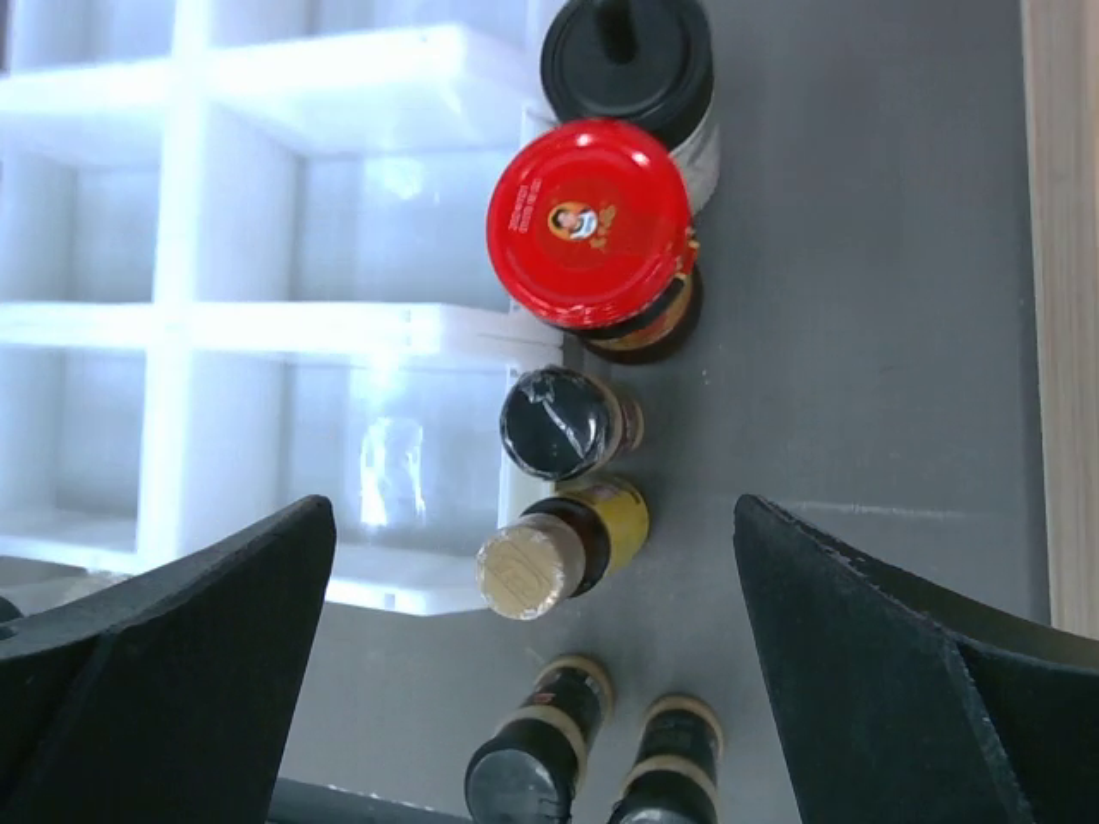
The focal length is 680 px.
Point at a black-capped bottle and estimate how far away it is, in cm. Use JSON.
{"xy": [524, 776], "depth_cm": 23.9}
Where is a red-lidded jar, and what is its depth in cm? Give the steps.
Location: (593, 248)
Opposite edges: (489, 255), (692, 232)
Size in pixels = sqrt((692 - 489)^2 + (255 - 232)^2) = 204 px
Physical size: about 6.5 cm
Distance = focal length * physical size / size in pixels = 680 * 6.5 / 204 = 21.7 cm
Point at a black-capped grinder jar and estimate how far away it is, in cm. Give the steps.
Location: (567, 424)
Opposite edges: (553, 479), (587, 376)
Size in pixels = sqrt((587 - 553)^2 + (479 - 376)^2) = 108 px
Physical size: about 3.8 cm
Distance = focal length * physical size / size in pixels = 680 * 3.8 / 108 = 23.9 cm
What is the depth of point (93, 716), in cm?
6.9
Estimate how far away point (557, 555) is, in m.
0.19
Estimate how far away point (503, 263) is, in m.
0.22
